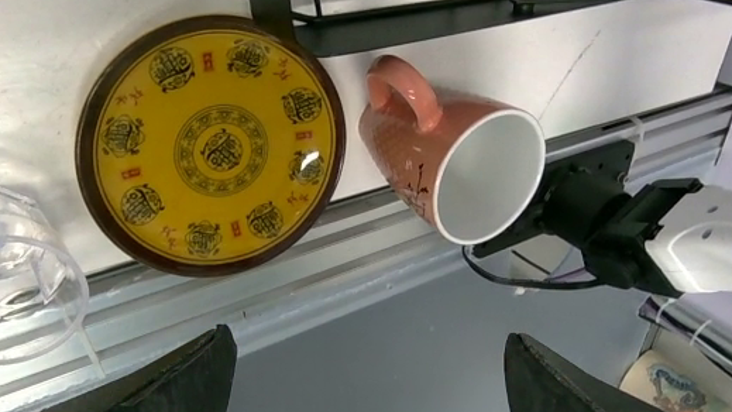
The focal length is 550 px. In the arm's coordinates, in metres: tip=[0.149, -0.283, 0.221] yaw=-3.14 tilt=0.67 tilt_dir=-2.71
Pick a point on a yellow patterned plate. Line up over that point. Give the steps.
Yellow patterned plate: pixel (212, 138)
Going straight down, the gripper lands at: (151, 119)
Gap right in the image ≈ 0.030 m
Gap up in the image ≈ -0.017 m
Image right, in the arm's axes = (cos(yaw), sin(yaw)) = (cos(-3.14), sin(-3.14)) = (-1.000, -0.002)
Image up, in the arm's axes = (-sin(yaw), cos(yaw)) = (0.002, -1.000)
Move = gap right · image right + gap up · image up = 0.030 · (-1.000, -0.002) + (-0.017) · (0.002, -1.000) = (-0.030, 0.017) m
Target = tip + move = (0.149, -0.283) + (-0.030, 0.017) = (0.119, -0.266) m
Distance to move = √((-0.030)² + 0.017²) = 0.034 m
Lined up before the move (within 0.02 m)? 0.034 ≥ 0.02, so no
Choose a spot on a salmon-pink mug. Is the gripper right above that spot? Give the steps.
Salmon-pink mug: pixel (491, 167)
Going straight down, the gripper lands at: (151, 119)
Gap right in the image ≈ 0.178 m
Gap up in the image ≈ -0.044 m
Image right, in the arm's axes = (cos(yaw), sin(yaw)) = (cos(-3.14), sin(-3.14)) = (-1.000, -0.002)
Image up, in the arm's axes = (-sin(yaw), cos(yaw)) = (0.002, -1.000)
Move = gap right · image right + gap up · image up = 0.178 · (-1.000, -0.002) + (-0.044) · (0.002, -1.000) = (-0.178, 0.044) m
Target = tip + move = (0.149, -0.283) + (-0.178, 0.044) = (-0.029, -0.239) m
Distance to move = √((-0.178)² + 0.044²) = 0.183 m
Lined up (within 0.02 m)? 0.183 ≥ 0.02, so no
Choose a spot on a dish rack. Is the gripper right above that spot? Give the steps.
Dish rack: pixel (327, 31)
Going straight down, the gripper lands at: (151, 119)
Gap right in the image ≈ 0.086 m
Gap up in the image ≈ 0.040 m
Image right, in the arm's axes = (cos(yaw), sin(yaw)) = (cos(-3.14), sin(-3.14)) = (-1.000, -0.002)
Image up, in the arm's axes = (-sin(yaw), cos(yaw)) = (0.002, -1.000)
Move = gap right · image right + gap up · image up = 0.086 · (-1.000, -0.002) + 0.040 · (0.002, -1.000) = (-0.086, -0.040) m
Target = tip + move = (0.149, -0.283) + (-0.086, -0.040) = (0.063, -0.323) m
Distance to move = √((-0.086)² + (-0.040)²) = 0.095 m
Lined up (within 0.02 m)? 0.095 ≥ 0.02, so no
